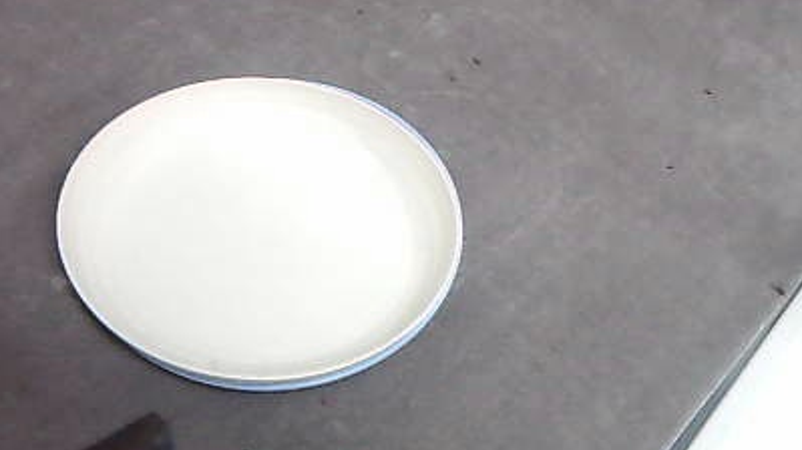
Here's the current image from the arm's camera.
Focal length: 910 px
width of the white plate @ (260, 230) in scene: 0.208 m
